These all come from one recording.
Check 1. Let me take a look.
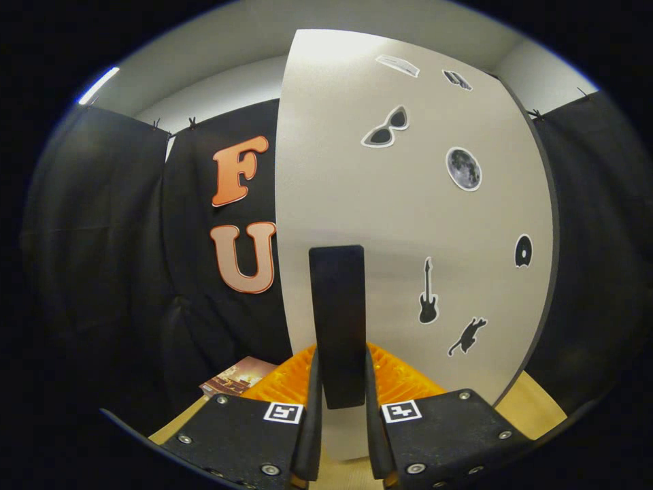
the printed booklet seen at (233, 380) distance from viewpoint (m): 0.49
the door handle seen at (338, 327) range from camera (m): 0.13
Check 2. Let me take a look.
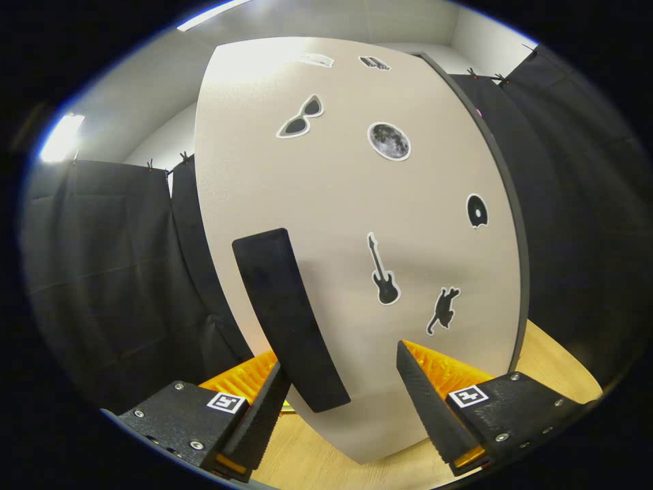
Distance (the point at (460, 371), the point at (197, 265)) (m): 1.18
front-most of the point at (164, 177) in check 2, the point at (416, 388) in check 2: point at (416, 388) in check 2
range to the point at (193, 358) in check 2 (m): 0.77
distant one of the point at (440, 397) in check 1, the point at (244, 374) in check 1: point at (244, 374) in check 1
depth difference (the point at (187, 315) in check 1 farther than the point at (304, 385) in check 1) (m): 0.77
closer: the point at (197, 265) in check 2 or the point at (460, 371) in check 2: point at (460, 371) in check 2
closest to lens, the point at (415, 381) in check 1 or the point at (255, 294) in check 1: point at (415, 381) in check 1
